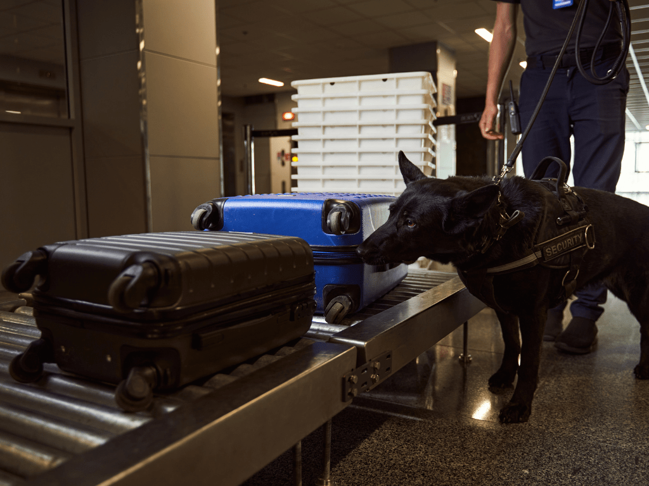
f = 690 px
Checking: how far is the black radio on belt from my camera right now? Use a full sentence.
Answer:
The depth of the black radio on belt is 252 centimetres.
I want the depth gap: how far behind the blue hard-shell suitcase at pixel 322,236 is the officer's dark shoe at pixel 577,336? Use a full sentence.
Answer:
The officer's dark shoe at pixel 577,336 is farther from the camera than the blue hard-shell suitcase at pixel 322,236 by 70 centimetres.
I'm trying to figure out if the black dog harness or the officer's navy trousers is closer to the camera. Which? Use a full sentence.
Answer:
From the camera's viewpoint, the closer of the black dog harness and the officer's navy trousers is the black dog harness.
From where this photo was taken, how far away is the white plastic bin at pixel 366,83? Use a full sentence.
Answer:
The white plastic bin at pixel 366,83 lies at roughly 268 centimetres from the camera.
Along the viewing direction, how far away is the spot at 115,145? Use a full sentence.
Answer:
From the lens, the spot at 115,145 is about 364 centimetres away.
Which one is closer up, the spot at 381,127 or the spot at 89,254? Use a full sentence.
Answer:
When the spot at 381,127 and the spot at 89,254 are compared by distance to the camera, the closer is the spot at 89,254.
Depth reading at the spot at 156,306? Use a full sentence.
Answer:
The z-distance from the camera to the spot at 156,306 is 129 centimetres.
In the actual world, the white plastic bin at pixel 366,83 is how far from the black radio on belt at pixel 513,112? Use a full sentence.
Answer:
The real-world distance between the white plastic bin at pixel 366,83 and the black radio on belt at pixel 513,112 is approximately 57 centimetres.
